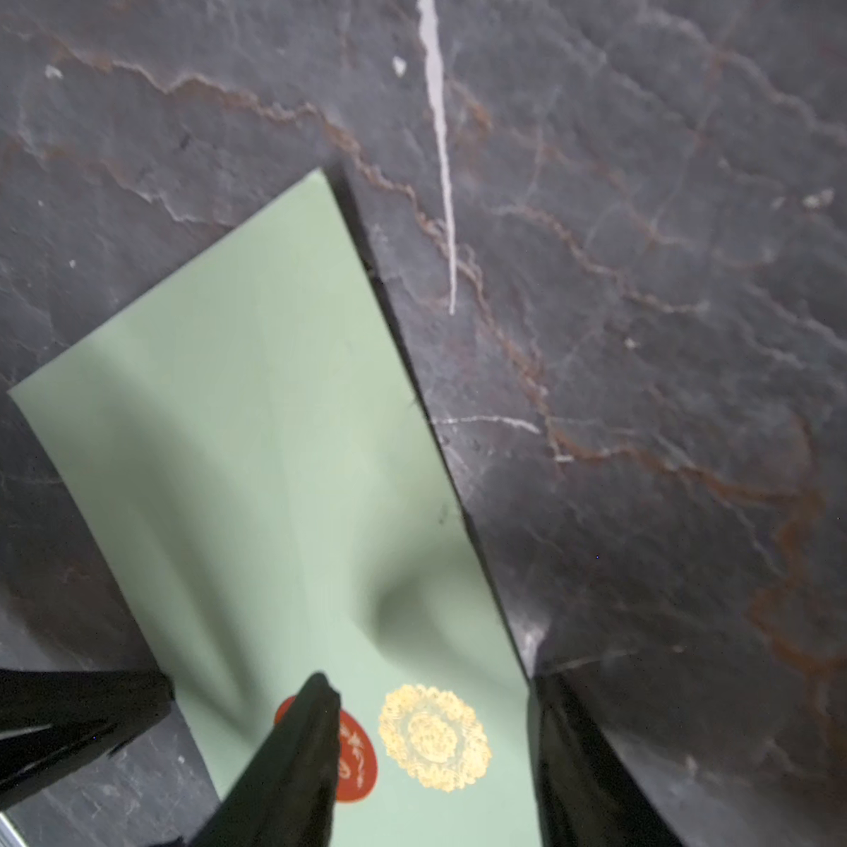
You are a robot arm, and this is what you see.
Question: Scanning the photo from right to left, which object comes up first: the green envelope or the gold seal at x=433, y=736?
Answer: The gold seal

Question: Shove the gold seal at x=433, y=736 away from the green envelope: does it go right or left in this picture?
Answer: Right

